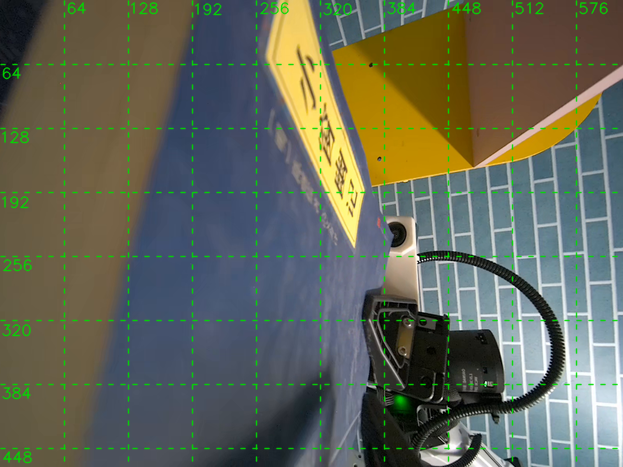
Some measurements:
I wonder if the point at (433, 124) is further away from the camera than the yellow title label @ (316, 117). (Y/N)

Y

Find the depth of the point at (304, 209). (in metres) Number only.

0.076

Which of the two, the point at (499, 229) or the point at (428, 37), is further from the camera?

point at (499, 229)

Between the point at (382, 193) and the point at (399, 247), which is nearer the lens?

point at (399, 247)

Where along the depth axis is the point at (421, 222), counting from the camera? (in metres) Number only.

0.678

